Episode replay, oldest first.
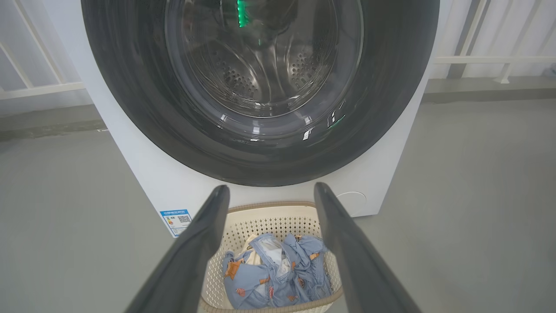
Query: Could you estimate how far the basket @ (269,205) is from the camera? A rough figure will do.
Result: 0.52m
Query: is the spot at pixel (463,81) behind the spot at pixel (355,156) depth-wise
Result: yes
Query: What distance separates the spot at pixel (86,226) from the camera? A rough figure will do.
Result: 0.64m
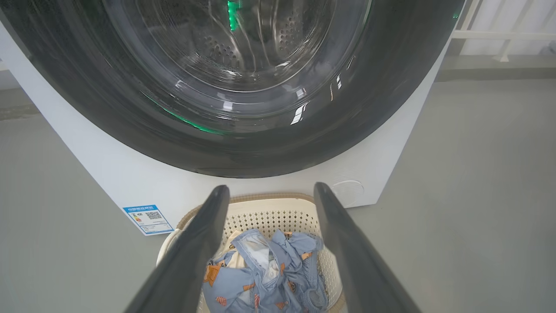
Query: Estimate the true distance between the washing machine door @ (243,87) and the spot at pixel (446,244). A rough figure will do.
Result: 0.56m
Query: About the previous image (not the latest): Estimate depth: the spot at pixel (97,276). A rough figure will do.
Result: 0.52m
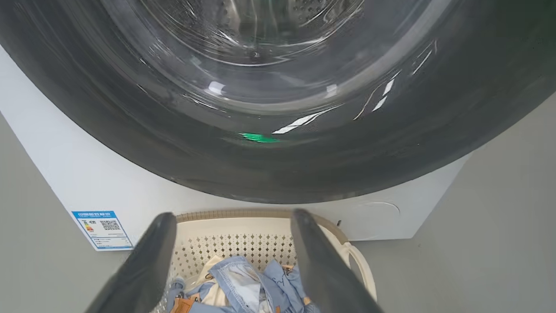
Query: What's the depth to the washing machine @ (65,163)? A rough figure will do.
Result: 0.34m
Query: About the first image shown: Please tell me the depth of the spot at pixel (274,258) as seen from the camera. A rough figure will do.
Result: 0.46m
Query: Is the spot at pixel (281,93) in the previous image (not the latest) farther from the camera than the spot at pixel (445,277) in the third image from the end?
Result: no
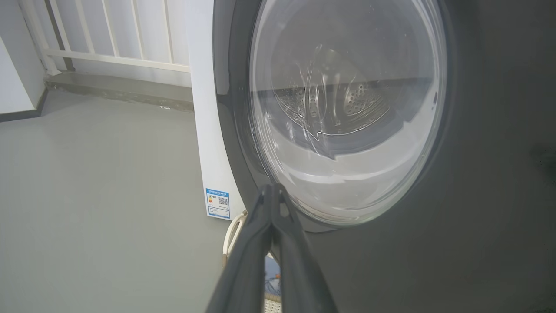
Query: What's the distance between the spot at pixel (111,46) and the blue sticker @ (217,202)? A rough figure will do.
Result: 1.25m
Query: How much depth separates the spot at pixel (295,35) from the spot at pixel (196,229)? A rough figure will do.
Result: 0.24m
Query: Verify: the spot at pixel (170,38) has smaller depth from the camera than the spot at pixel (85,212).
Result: no
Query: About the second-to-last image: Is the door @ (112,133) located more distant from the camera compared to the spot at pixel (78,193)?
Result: no
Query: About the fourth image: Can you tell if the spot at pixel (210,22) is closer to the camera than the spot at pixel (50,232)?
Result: yes
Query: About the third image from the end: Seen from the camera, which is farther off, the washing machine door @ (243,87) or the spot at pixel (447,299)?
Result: the spot at pixel (447,299)
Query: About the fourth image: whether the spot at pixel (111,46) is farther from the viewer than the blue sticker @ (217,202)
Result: yes
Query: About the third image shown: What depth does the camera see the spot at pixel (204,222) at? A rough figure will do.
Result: 0.43m
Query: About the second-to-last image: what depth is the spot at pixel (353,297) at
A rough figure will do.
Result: 0.07m
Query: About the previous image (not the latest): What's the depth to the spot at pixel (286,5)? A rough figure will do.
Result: 0.30m
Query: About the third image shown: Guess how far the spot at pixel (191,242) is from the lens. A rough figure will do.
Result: 0.44m
